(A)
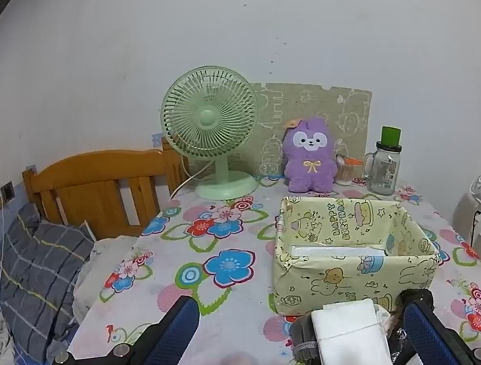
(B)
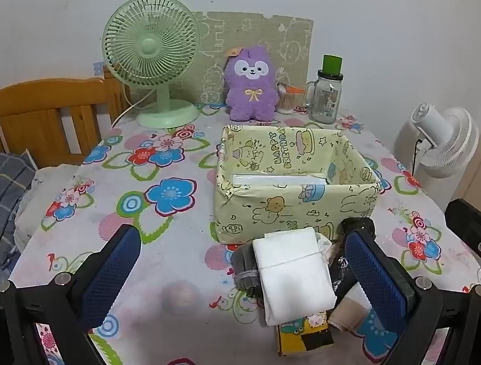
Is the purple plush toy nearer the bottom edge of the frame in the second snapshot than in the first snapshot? No
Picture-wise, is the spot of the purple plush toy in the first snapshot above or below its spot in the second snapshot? Below
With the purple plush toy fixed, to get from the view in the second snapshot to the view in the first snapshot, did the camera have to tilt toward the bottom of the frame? No
